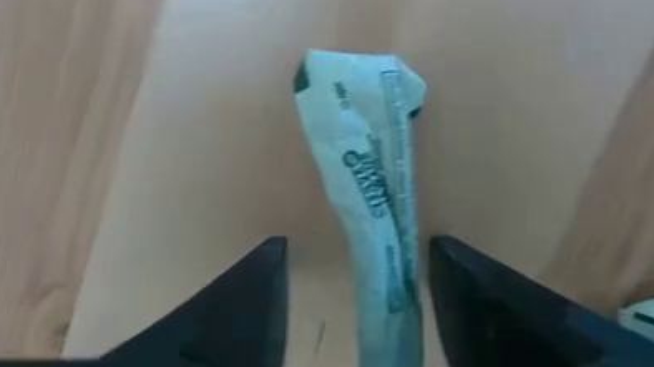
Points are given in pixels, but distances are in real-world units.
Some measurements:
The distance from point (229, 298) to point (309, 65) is 42 mm.
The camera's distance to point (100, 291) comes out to 120 mm.
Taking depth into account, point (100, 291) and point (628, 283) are 111 mm apart.
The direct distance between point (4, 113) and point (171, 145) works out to 37 mm.
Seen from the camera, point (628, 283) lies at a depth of 108 mm.
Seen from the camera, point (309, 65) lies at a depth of 93 mm.
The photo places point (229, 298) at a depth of 77 mm.
